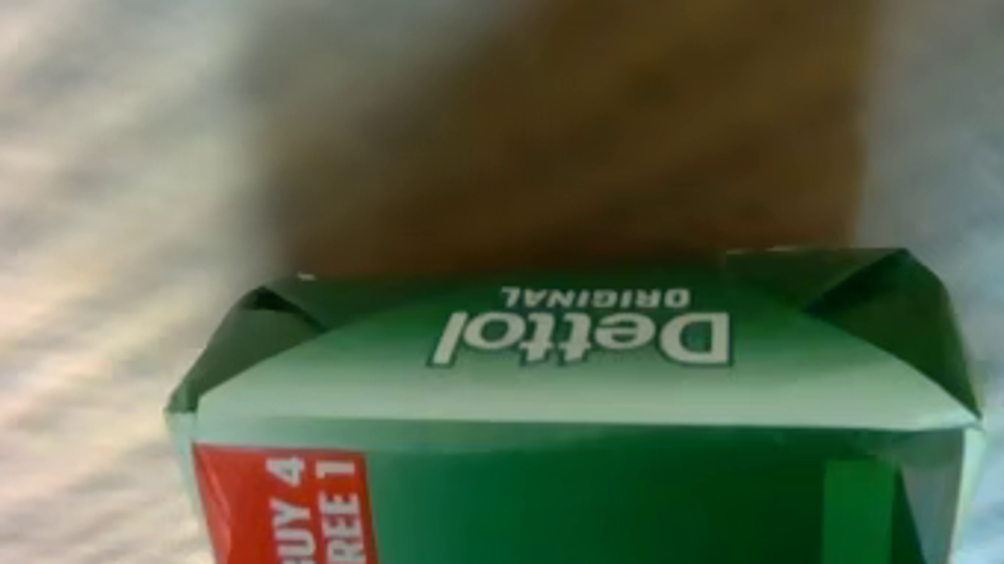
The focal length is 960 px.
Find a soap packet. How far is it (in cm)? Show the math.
Position in the image: (586, 497)
Endpoints: (202, 506), (961, 506)
Apparent size = 961 − 202 = 759 px
Real size ≈ 5.0 cm
Distance = focal length × real size / apparent size = 960 × 5.0 / 759 = 6.3 cm
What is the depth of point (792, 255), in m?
0.08
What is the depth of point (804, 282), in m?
0.07
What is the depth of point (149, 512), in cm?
10.8
